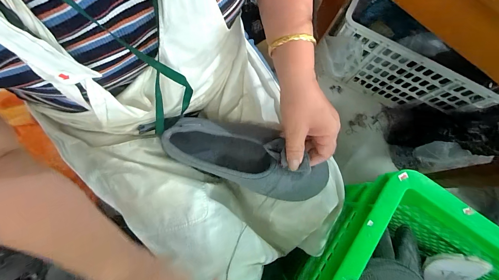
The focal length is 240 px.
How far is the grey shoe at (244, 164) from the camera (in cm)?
34.7
